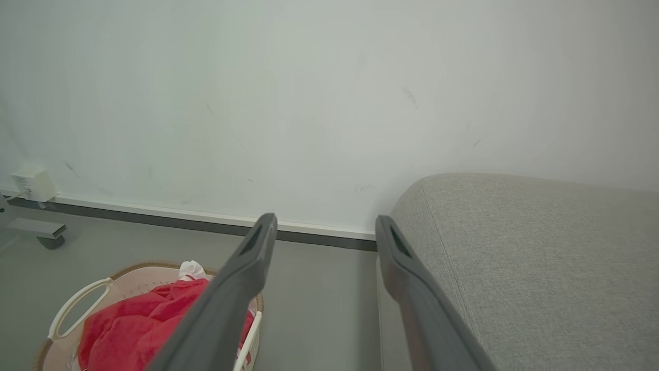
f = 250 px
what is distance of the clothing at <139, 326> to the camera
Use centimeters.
~38.6 cm
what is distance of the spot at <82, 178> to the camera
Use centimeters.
~71.4 cm
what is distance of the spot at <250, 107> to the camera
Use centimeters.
~54.5 cm
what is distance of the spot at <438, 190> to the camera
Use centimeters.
~39.1 cm
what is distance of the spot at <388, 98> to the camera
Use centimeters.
~50.2 cm
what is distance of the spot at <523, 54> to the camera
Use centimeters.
~42.9 cm
